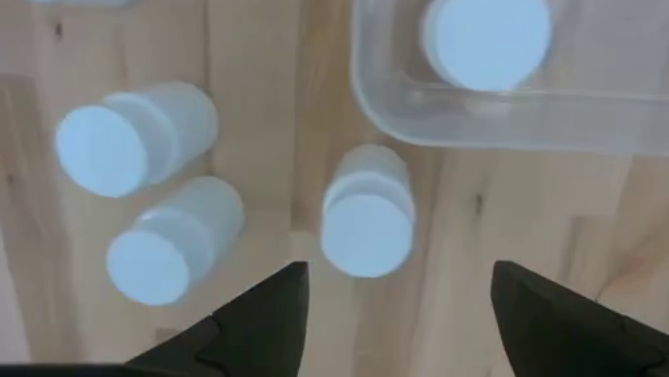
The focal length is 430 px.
Q1. How far into the scene is the surface at [258, 145], counting from the camera?
A1. 235 mm

Q2. Give the depth of the surface at [335, 88] relative to the camera.
A2. 221 mm

Q3. Guess how far the surface at [524, 353] is from the lens.
A3. 86 mm

